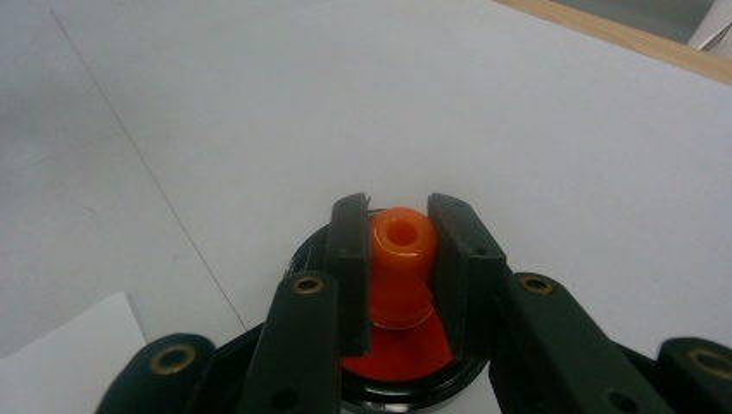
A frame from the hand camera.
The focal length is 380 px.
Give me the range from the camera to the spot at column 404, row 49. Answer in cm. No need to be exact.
about 26 cm
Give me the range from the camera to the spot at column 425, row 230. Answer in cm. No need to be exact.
about 9 cm
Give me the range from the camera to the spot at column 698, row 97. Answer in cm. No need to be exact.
about 22 cm
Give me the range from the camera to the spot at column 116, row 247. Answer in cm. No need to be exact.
about 14 cm
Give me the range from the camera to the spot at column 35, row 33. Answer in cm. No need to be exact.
about 26 cm
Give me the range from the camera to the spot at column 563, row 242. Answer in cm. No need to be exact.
about 15 cm
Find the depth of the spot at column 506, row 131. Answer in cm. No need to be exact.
about 19 cm
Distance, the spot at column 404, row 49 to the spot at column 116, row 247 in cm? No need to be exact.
about 21 cm
